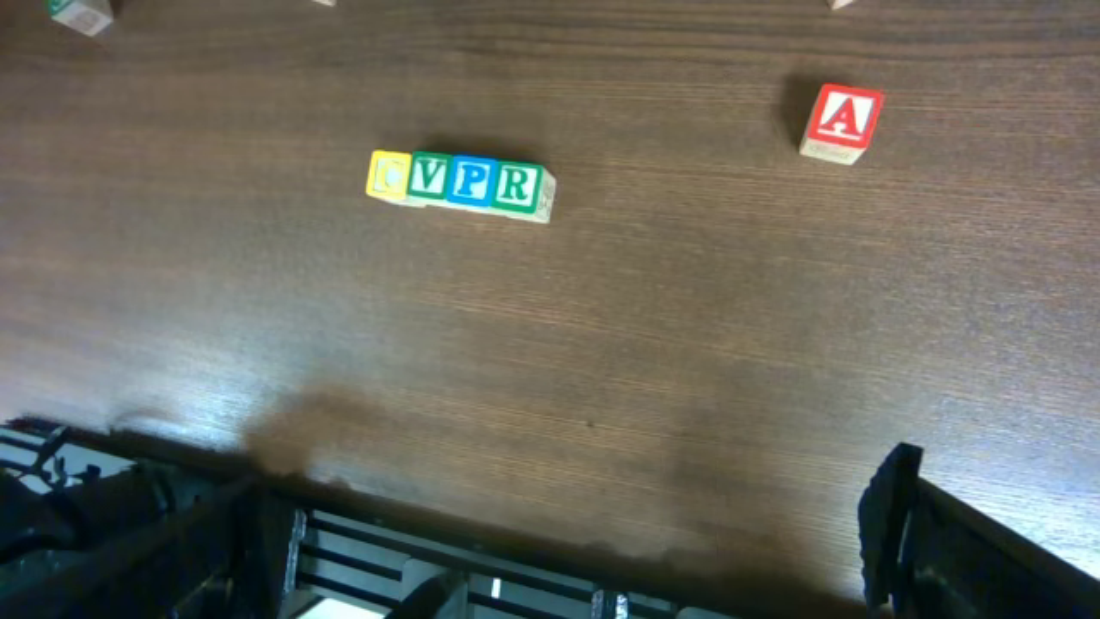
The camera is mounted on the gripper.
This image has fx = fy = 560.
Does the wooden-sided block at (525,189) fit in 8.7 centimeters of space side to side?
Yep.

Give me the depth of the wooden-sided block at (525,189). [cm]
About 34.1 centimeters.

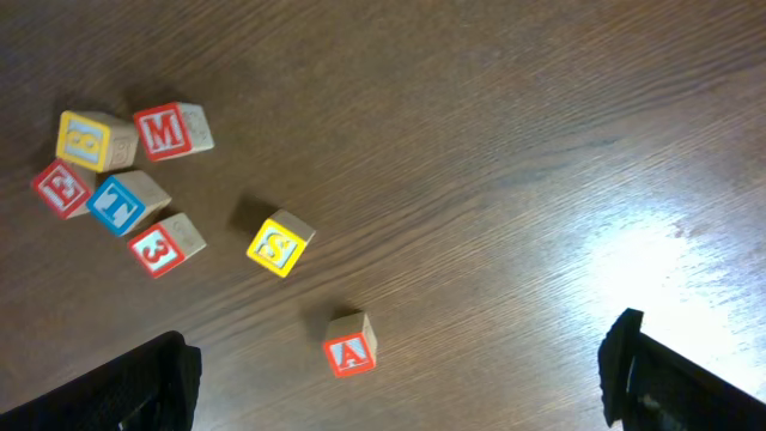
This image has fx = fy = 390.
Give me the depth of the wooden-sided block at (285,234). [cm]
About 25.3 centimeters.

